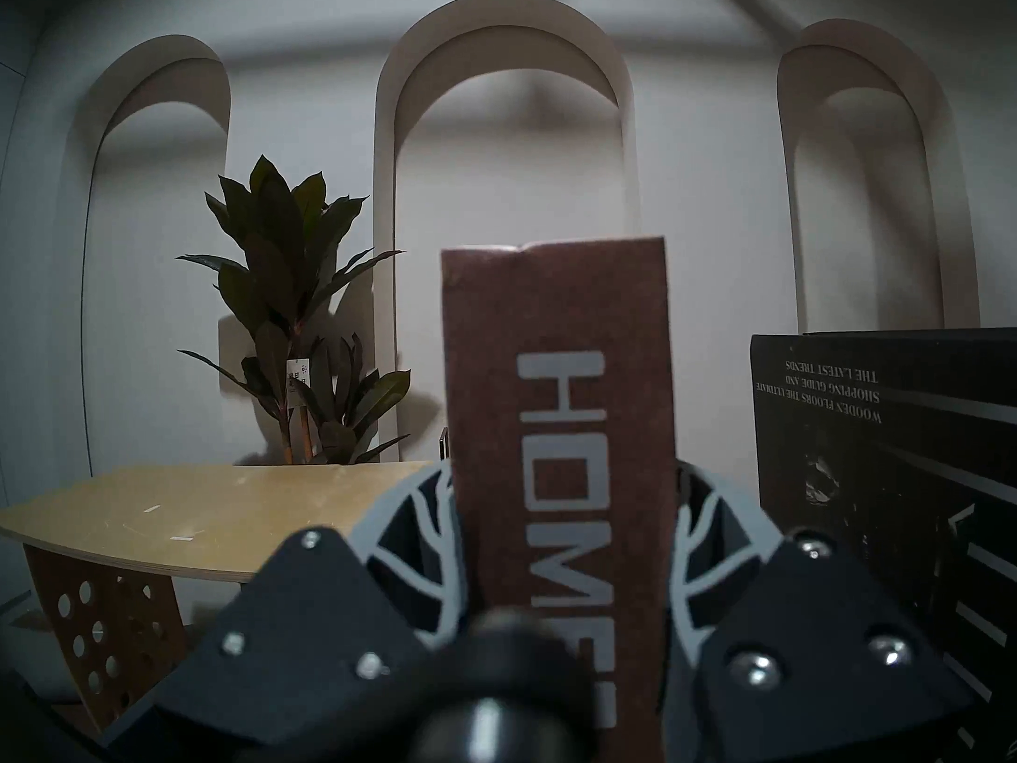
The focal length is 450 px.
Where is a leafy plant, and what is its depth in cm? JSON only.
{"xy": [344, 403], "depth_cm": 122.8}
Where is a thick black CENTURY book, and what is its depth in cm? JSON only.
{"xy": [951, 458], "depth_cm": 11.0}
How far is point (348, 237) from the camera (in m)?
1.292
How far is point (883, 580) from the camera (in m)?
0.141
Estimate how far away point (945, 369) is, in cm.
11.1
